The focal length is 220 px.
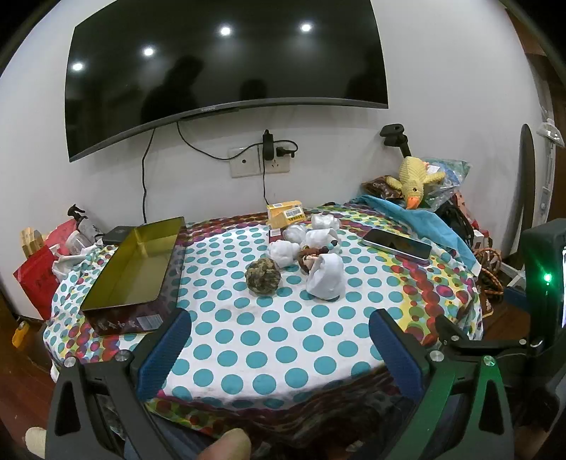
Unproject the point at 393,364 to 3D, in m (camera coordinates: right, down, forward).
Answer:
(0.051, 0.054, 0.077)

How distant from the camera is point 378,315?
9.9cm

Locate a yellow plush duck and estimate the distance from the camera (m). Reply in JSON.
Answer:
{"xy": [412, 179], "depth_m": 0.481}

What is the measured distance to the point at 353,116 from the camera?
1.807ft

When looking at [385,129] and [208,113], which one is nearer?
[208,113]

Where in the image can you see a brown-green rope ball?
[263, 275]

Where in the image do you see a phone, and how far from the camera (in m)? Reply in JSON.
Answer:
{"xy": [398, 244], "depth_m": 0.402}

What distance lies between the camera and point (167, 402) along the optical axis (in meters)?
0.178

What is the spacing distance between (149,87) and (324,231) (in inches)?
21.30

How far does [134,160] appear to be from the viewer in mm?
523

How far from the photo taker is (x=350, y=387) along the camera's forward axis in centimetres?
19.7

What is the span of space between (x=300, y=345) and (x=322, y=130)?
0.568 meters

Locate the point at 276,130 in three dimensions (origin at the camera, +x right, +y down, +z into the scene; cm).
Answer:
(-0.9, -31.9, 55.3)

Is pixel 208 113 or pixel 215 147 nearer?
pixel 208 113

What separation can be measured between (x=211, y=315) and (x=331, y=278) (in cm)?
17.9

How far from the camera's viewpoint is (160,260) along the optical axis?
1.425ft

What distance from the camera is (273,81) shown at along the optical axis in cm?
40.7

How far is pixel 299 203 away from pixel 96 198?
693 millimetres

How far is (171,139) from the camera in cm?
52.0

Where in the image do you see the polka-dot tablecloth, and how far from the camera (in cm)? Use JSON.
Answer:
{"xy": [248, 336], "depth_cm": 25.6}

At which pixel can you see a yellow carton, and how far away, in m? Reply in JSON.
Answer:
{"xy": [286, 212], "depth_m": 0.446}

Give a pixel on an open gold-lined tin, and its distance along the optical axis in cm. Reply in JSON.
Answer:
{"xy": [138, 265], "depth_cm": 41.7}
